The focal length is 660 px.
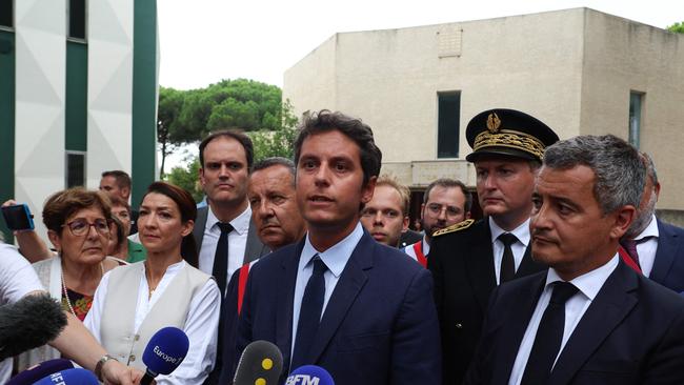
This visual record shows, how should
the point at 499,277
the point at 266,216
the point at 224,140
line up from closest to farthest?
the point at 499,277
the point at 266,216
the point at 224,140

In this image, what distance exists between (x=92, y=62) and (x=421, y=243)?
379 inches

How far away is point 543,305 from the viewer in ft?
7.80

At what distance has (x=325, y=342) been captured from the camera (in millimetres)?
2350

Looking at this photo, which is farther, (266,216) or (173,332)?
(266,216)

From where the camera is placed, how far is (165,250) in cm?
392

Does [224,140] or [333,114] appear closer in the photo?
[333,114]

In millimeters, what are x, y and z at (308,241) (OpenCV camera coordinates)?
(-135, 199, 2664)

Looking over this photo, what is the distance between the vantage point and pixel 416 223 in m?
19.3

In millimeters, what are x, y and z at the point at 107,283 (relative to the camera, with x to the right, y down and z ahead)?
(-1354, 526, 3795)

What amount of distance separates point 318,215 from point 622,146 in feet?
3.65

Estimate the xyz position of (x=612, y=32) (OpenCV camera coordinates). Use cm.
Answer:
(893, -529, 2162)

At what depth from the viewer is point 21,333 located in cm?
192

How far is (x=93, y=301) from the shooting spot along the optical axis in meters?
3.85

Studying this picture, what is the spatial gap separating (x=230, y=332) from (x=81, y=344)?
683 mm

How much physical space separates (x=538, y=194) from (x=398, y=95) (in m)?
20.9

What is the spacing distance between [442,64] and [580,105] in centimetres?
469

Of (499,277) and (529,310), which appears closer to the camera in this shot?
(529,310)

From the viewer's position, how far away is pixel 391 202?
5.32 meters

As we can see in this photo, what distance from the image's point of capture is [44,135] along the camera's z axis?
12406 mm

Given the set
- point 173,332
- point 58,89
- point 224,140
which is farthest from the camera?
point 58,89

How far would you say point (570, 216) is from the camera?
224cm

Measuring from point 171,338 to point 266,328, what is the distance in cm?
37
